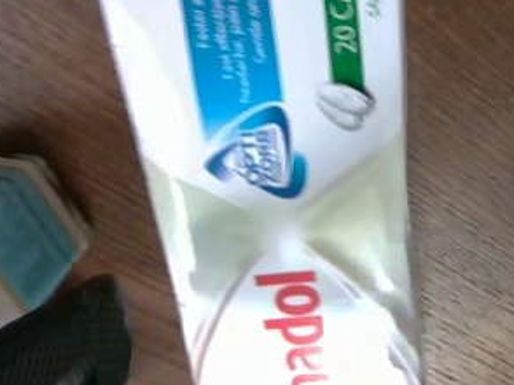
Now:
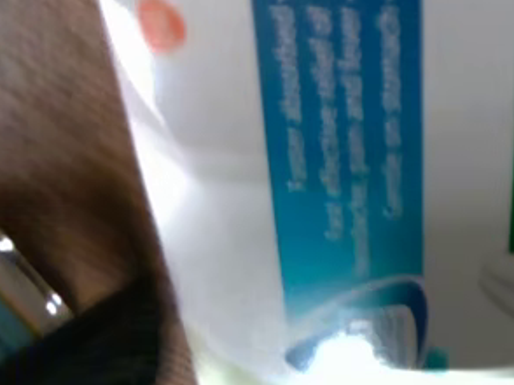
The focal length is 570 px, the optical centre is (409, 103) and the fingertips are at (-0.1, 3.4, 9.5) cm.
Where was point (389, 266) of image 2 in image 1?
[262, 96]
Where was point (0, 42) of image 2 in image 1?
[17, 6]
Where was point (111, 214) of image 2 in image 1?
[112, 144]
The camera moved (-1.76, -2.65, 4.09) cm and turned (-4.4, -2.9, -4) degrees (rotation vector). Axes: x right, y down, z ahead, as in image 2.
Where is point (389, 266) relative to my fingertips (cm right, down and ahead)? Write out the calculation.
Same point in image 1: (262, 96)
Lens distortion: small
Corrected for the turn = (262, 96) rotated by (4.4, 2.9, 4) degrees = (294, 43)
Shift in y = 43 - 266 = -223 px
Pixels from centre = 43 - 103 = -60 px
Depth = (focal length * move down - pixels from centre * move ahead) / shift = (570 * (-2.65) - (-60) * 4.09) / (-223) = (-1510.5 - (-245.4)) / (-223) = -1265.1 / (-223) = 5.7 cm
Right of the camera = (x - centre x) * depth / focal length = (389 - 409) * 5.7 / 570 = -0.2 cm
Down from the camera = (y - centre y) * depth / focal length = (266 - 103) * 5.7 / 570 = 1.6 cm
From the fingertips = (right, down, depth) - fingertips = (-0.2, 1.6, 5.7) - (-0.1, 3.4, 9.5) = (-0.1, -1.8, -3.8) cm
Between the fingers? no
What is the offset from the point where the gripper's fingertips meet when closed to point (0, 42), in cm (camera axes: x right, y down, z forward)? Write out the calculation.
Same point in image 1: (17, 6)
Lens distortion: small
Corrected for the turn = (17, 6) rotated by (4.4, 2.9, 4) degrees = (61, -62)
Shift in y = -62 - 42 = -104 px
Pixels from centre = -62 - 103 = -165 px
Depth = (focal length * move down - pixels from centre * move ahead) / shift = (570 * (-2.65) - (-165) * 4.09) / (-104) = (-1510.5 - (-674.85)) / (-104) = -835.65 / (-104) = 8.0 cm
Right of the camera = (x - centre x) * depth / focal length = (0 - 409) * 8.0 / 570 = -5.7 cm
Down from the camera = (y - centre y) * depth / focal length = (42 - 103) * 8.0 / 570 = -0.9 cm
From the fingertips = (right, down, depth) - fingertips = (-5.7, -0.9, 8.0) - (-0.1, 3.4, 9.5) = (-5.6, -4.3, -1.5) cm
Between the fingers? no
